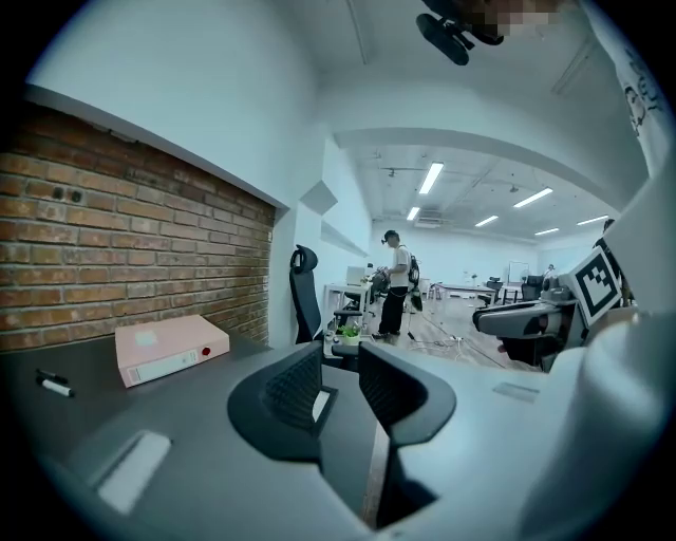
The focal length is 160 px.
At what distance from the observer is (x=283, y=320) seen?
1.070m

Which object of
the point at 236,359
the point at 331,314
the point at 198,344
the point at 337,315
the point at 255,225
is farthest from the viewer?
the point at 331,314

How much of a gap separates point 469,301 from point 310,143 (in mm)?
5953

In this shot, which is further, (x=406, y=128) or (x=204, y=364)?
(x=406, y=128)

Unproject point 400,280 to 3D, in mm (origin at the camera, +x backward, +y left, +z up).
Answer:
(-2212, -878, -196)

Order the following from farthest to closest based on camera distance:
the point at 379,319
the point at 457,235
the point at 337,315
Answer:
the point at 457,235, the point at 379,319, the point at 337,315

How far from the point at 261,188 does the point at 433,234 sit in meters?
5.047

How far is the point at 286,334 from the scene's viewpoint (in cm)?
106.9

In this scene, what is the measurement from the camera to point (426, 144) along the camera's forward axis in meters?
1.038

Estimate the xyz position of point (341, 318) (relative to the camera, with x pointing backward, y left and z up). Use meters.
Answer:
(-1.300, -0.015, -0.433)

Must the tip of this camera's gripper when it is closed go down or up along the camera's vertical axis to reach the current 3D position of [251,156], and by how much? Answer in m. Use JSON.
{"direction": "up", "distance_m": 0.602}

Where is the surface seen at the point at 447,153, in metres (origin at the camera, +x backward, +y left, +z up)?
(-2.041, -1.797, 1.898)

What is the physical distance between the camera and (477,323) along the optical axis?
15.9cm

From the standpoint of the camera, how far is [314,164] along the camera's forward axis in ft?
3.222

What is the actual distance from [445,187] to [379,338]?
3.547 meters

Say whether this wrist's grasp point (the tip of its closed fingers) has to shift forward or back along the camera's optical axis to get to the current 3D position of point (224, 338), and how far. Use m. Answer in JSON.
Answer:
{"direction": "forward", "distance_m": 0.287}

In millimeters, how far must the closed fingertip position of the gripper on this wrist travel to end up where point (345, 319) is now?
1252

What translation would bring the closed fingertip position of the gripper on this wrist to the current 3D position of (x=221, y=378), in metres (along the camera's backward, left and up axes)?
(-0.184, 0.302, -0.225)

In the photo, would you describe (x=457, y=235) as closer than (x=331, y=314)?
No

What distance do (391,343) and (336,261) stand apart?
4.922 feet

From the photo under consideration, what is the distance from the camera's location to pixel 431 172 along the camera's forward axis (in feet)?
7.837

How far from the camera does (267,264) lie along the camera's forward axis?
106.9cm

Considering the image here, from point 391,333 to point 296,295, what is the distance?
1.984 m

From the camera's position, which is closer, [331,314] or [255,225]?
[255,225]

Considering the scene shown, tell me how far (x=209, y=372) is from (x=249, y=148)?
36.15 inches

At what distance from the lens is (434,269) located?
449.8 centimetres

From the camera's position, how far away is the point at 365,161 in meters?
2.619
